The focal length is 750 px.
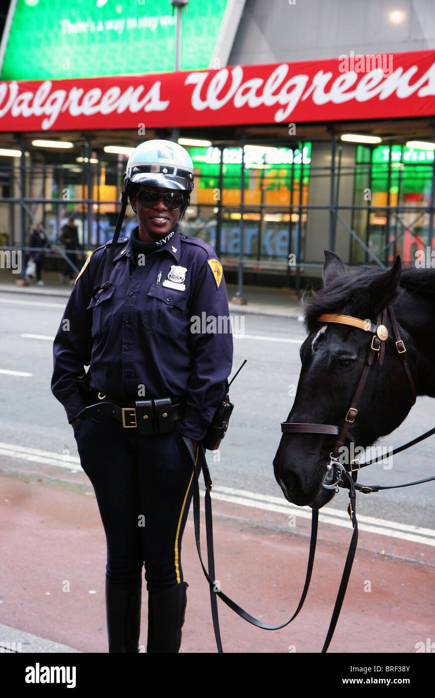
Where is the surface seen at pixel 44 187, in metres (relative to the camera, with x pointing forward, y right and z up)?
(25.20, -5.81, 5.44)

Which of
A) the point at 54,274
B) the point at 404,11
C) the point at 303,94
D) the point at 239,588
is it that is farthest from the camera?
the point at 54,274

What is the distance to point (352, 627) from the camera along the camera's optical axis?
3787mm

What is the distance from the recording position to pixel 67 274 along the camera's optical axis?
84.0ft

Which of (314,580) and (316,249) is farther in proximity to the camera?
(316,249)

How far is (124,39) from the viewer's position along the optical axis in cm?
2555

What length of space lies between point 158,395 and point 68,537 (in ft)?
7.86

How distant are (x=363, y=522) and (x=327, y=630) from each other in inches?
60.5

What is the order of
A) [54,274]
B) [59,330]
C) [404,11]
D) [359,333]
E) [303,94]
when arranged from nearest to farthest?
[359,333], [59,330], [303,94], [404,11], [54,274]

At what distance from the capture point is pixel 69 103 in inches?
747

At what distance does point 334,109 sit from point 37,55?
16.7 metres

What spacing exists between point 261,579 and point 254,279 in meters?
21.1

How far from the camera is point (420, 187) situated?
69.2 feet

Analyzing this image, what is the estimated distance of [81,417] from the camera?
293 cm

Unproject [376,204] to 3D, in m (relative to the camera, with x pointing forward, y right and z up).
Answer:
(21.89, 4.65, 4.21)

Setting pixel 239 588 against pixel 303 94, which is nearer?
pixel 239 588

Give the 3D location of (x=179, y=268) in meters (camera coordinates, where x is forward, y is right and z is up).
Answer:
(2.83, -0.14, 0.30)

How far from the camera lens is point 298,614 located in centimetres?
394

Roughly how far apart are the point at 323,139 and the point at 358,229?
4.00 meters

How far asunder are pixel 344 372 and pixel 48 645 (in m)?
1.91

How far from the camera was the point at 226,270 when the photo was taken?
25.1m

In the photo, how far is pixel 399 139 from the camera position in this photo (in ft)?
58.8

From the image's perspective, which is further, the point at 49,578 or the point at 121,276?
the point at 49,578
